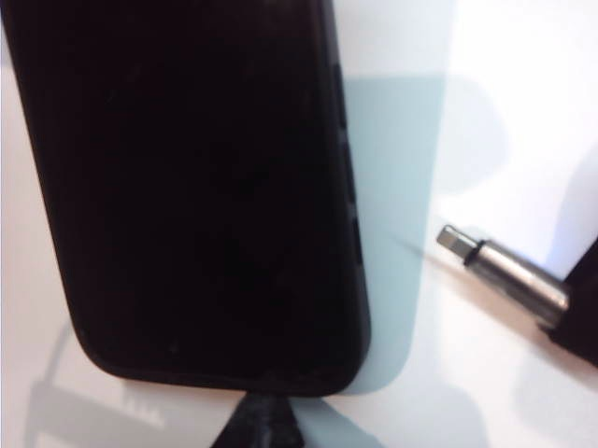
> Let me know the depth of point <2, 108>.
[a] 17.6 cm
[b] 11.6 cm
a
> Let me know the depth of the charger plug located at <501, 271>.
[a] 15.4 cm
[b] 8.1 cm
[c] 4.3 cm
b
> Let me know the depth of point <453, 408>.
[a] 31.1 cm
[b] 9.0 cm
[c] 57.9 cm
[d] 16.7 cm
b
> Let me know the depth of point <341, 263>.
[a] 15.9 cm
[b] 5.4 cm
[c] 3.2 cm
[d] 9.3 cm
d
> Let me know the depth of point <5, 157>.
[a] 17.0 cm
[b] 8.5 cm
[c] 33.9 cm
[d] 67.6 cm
a
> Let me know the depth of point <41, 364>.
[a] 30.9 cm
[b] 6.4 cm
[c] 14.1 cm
c
